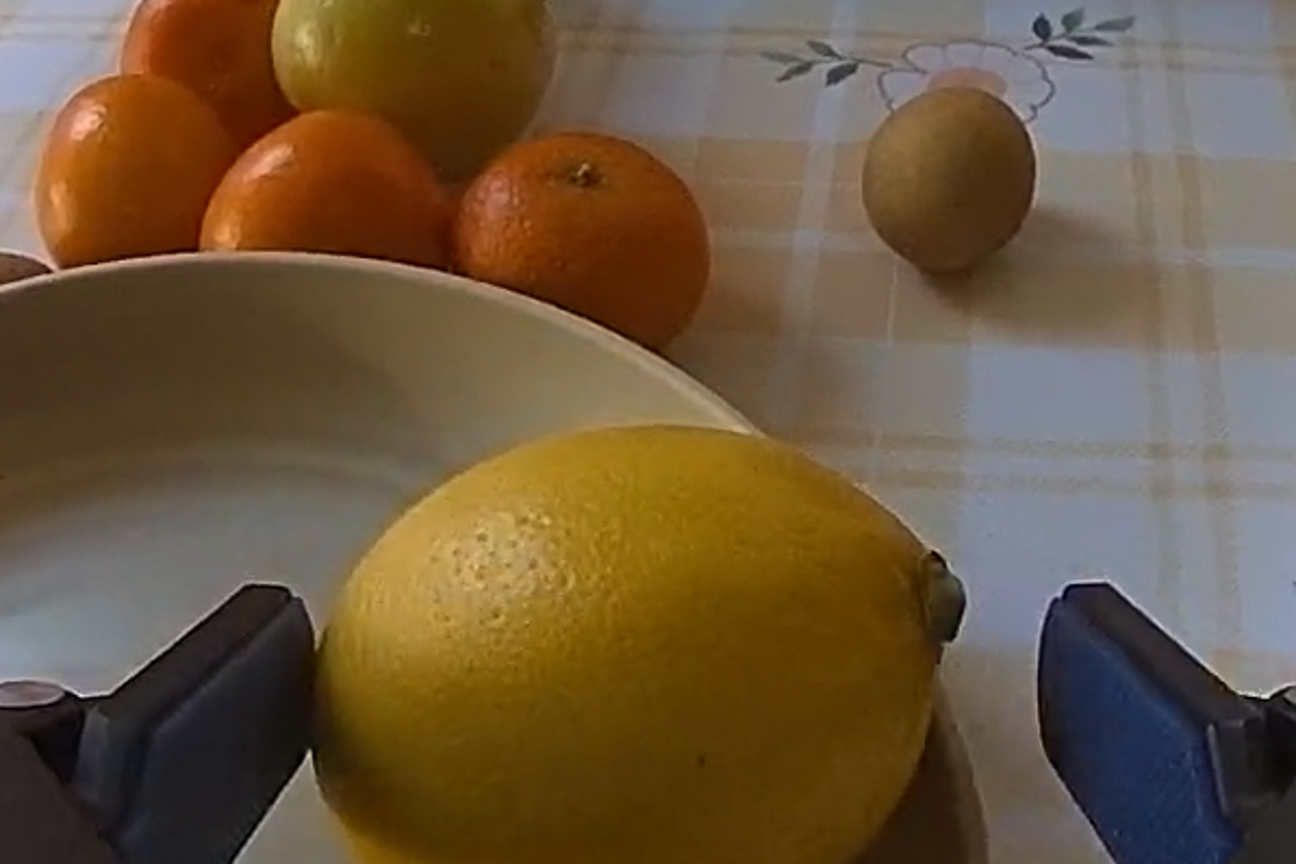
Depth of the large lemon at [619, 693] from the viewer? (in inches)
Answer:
~4.6 inches
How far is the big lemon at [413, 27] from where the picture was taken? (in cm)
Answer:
~25.3 centimeters
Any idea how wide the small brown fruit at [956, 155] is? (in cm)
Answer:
~2.8 centimeters
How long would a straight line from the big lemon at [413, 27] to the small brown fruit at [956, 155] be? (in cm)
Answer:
~8.7 centimeters
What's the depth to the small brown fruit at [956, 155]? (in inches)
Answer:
~9.5 inches
